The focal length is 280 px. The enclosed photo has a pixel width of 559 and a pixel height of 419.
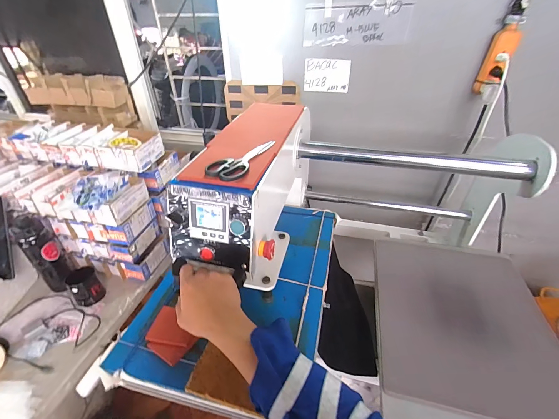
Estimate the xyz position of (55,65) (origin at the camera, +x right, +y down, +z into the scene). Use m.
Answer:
(-1.509, -0.972, 1.869)

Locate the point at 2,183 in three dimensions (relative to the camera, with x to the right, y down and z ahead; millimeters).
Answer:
(-892, -84, 891)

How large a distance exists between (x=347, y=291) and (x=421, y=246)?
0.933ft

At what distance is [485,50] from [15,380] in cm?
161.8

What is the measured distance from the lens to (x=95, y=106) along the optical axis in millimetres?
1154

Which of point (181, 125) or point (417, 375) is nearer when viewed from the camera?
point (417, 375)

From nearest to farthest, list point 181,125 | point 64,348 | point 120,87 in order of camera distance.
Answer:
point 64,348 < point 120,87 < point 181,125

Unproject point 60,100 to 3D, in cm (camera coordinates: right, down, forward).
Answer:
(-91.6, -45.5, 116.0)

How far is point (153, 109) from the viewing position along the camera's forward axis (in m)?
1.30

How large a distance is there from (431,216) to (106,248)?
4.051 feet

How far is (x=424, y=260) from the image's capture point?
33.92 inches

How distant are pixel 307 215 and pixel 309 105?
0.44m

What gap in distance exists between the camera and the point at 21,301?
92.7 cm

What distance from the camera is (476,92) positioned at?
0.90 metres

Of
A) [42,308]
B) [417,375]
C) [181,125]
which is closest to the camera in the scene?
[417,375]

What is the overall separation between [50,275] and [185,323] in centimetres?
79.5

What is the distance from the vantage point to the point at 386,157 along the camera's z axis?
1.28 metres

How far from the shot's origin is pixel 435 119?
1.04 m

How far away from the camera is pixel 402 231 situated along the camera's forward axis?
114.7cm

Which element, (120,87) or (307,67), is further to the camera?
(120,87)

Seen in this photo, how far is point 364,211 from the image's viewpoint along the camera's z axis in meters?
1.41

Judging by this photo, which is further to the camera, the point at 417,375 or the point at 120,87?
the point at 120,87

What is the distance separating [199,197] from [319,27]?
30.14 inches
